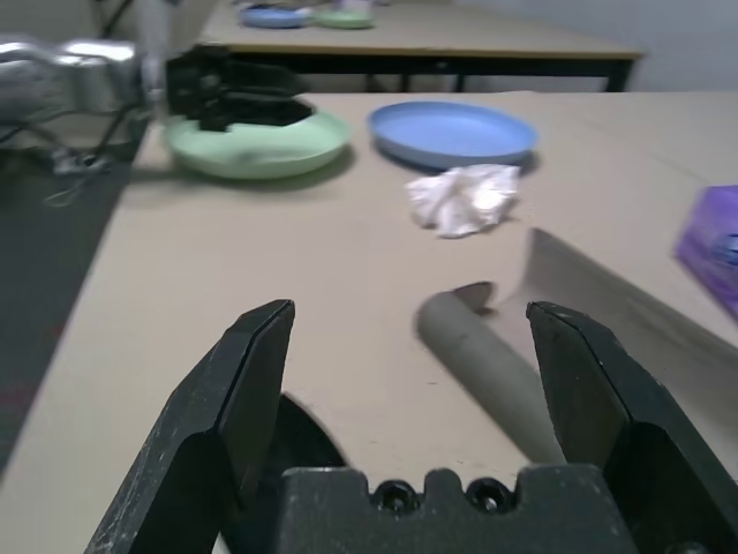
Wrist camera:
- Relative to the spot at (699, 345), how far back does the spot at (456, 224) sit in inches?
- 6.2 inches
- Guess how far the spot at (399, 80) is from the lens. (Unit: inches)
- 49.1 inches
- Quick one: depth of the spot at (356, 405) in inches?
- 8.6 inches
- Which is closest to the camera between the spot at (692, 374) and the spot at (497, 317)?
- the spot at (692, 374)
- Let me check the distance from the spot at (699, 345) to the spot at (356, 405). (Unit: inches)
- 6.2 inches
- What is the distance between the camera and the spot at (217, 89) in inches?
- 14.8 inches
- Any idea how far the spot at (217, 89) is from the spot at (497, 317) in inches?
- 11.3 inches
